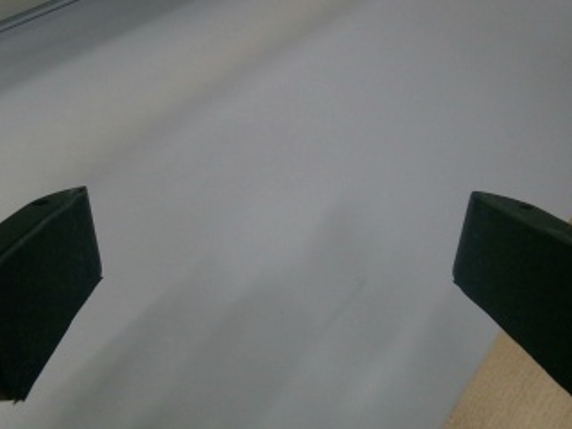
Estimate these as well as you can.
what depth is the surface at column 274, row 88 at
I need it in mm.

190 mm

Taking 400 mm as the threshold, is the surface at column 437, row 31 beyond it from the camera?

no

What's the extra depth of the surface at column 313, row 170 beyond the surface at column 272, row 376, in mm?

45 mm

Estimate the real-world distance between the surface at column 272, row 376 and the surface at column 444, row 77. I need it in mm.

177 mm

Let me know the depth of the surface at column 444, row 77. I need it in mm.

213 mm

